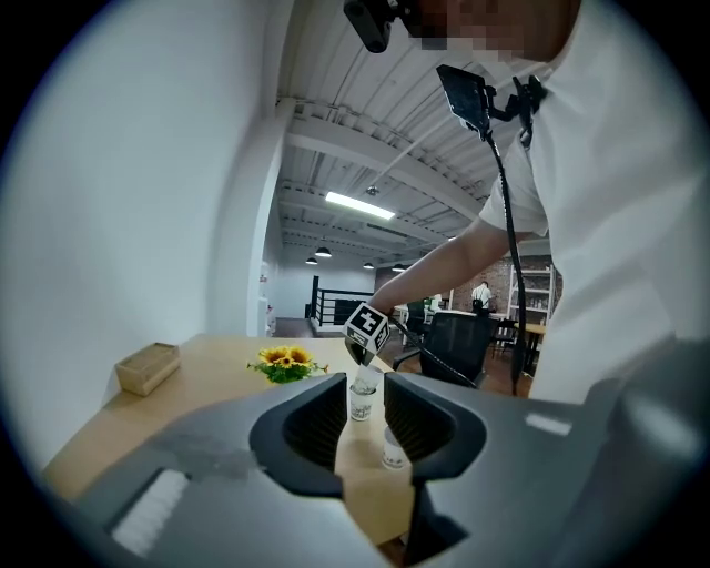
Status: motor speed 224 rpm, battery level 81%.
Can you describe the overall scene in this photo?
A person in a white shirt is reaching over a light wooden table in a large indoor room with a white ceiling. Yellow flowers and a wooden box are on the table, and a black office chair stands nearby. More furniture and another person can be seen in the background.
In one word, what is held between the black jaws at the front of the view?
Nothing
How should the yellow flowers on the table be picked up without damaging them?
Grip them gently low down, below the blooms, so the petals aren't crushed.
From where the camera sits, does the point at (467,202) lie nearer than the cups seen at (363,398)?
no
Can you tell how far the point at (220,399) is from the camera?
35.1 centimeters
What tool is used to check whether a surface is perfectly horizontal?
A spirit level
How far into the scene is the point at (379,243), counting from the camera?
448.8 centimeters
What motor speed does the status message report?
The reported motor speed is 224 rpm.
